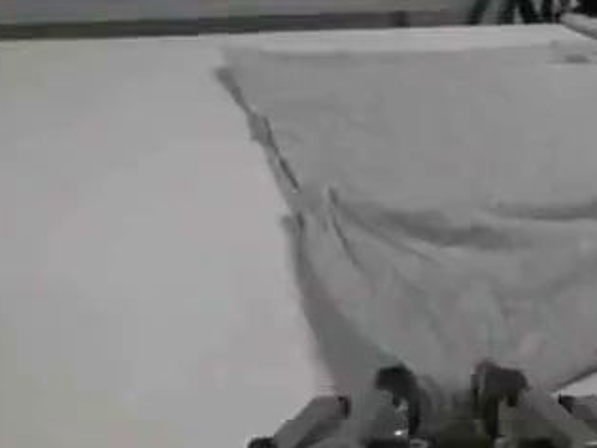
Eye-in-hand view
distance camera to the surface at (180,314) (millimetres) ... 266
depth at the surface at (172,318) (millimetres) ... 264
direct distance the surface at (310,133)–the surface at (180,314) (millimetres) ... 162
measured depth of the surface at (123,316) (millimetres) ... 266
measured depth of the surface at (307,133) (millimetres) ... 386
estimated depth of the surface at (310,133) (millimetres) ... 386
